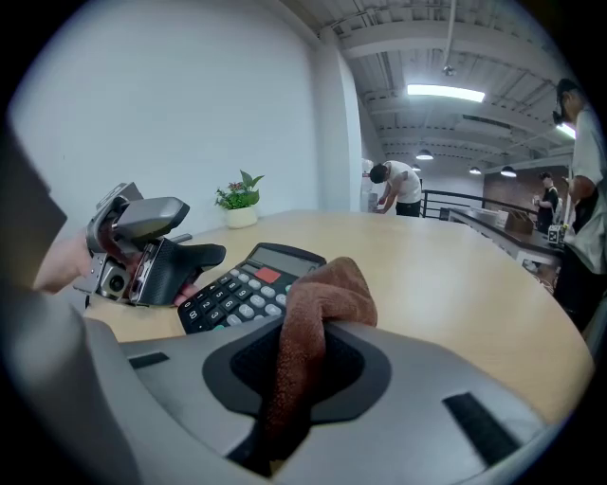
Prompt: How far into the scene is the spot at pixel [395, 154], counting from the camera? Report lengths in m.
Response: about 4.301 metres

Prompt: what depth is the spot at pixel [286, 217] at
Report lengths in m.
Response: about 0.696 metres

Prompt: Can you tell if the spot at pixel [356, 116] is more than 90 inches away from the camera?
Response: no

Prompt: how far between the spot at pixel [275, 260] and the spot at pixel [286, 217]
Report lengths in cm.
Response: about 55.0 centimetres

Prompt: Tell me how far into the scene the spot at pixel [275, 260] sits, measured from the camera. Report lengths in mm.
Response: about 166 millimetres

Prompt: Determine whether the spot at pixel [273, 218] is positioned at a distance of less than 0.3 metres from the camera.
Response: no

